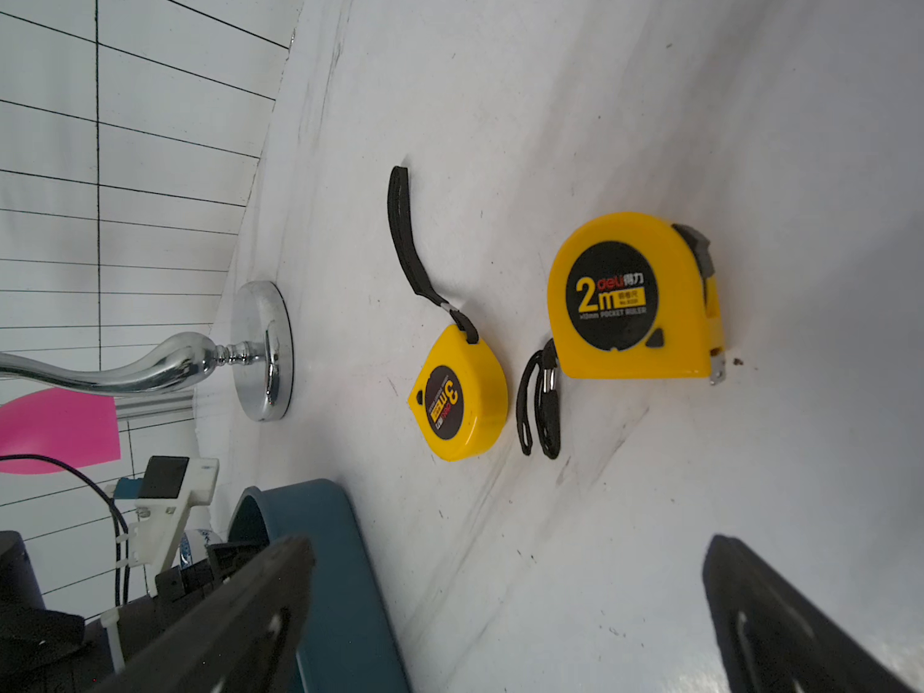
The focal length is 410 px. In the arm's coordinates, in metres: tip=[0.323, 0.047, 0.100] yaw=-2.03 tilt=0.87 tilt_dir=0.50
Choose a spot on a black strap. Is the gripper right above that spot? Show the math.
Black strap: pixel (399, 179)
Spot straight below the gripper: (668, 467)
Offset right in the picture: about -0.169 m
Offset up in the picture: about 0.135 m
Picture right, in the arm's axes = (cos(yaw), sin(yaw)) = (cos(-2.03), sin(-2.03)) = (-0.443, -0.896)
Picture up, in the arm's axes = (-sin(yaw), cos(yaw)) = (0.896, -0.443)
Move = offset right * picture right + offset up * picture up = -0.169 * (-0.443, -0.896) + 0.135 * (0.896, -0.443) = (0.196, 0.092) m
Target = tip + move = (0.323, 0.047) + (0.196, 0.092) = (0.519, 0.139) m
Length of the move = sqrt(0.196^2 + 0.092^2) = 0.217 m
Lined up (within 0.02 m)? 0.217 >= 0.02, so no
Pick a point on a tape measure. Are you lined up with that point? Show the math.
Tape measure: pixel (457, 402)
Spot straight below the gripper: (668, 467)
Offset right in the picture: about -0.092 m
Offset up in the picture: about 0.014 m
Picture right, in the arm's axes = (cos(yaw), sin(yaw)) = (cos(-2.03), sin(-2.03)) = (-0.443, -0.896)
Picture up, in the arm's axes = (-sin(yaw), cos(yaw)) = (0.896, -0.443)
Move = offset right * picture right + offset up * picture up = -0.092 * (-0.443, -0.896) + 0.014 * (0.896, -0.443) = (0.053, 0.076) m
Target = tip + move = (0.323, 0.047) + (0.053, 0.076) = (0.376, 0.123) m
Length of the move = sqrt(0.053^2 + 0.076^2) = 0.093 m
Lined up (within 0.02 m)? 0.093 >= 0.02, so no
